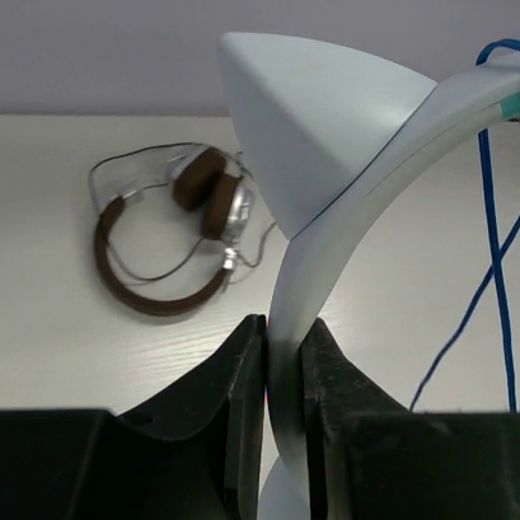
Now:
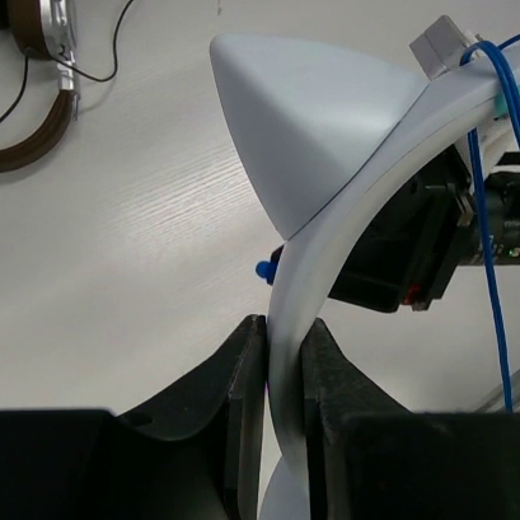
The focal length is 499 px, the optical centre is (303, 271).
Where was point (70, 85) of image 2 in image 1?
[230, 266]
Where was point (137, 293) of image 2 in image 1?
hidden
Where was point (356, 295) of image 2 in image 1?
hidden
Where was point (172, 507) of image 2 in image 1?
on the gripper
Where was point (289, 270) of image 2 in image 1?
moved
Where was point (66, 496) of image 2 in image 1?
on the gripper
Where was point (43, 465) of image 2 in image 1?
on the gripper
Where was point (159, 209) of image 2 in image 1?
hidden
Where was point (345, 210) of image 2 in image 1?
moved
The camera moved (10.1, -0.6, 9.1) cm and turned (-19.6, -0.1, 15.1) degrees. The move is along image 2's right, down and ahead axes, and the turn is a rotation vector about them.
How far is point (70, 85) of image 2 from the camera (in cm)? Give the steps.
Match in image 1: (230, 266)
Lens distortion: small
Corrected for the turn = (230, 266) rotated by (19.6, 0.1, -15.1) degrees = (205, 111)
Shift in x = 205 - 70 = 135 px
Pixels from centre = 205 - 303 = -98 px
Depth = (focal length * move right - pixels from centre * move ahead) / shift = (499 * 10.1 - (-98) * 9.1) / 135 = (5039.9 - (-891.8)) / 135 = 5931.7 / 135 = 43.9 cm
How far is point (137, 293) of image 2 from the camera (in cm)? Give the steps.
Match in image 1: hidden, so can't triangulate
Depth ≈ 45.7 cm
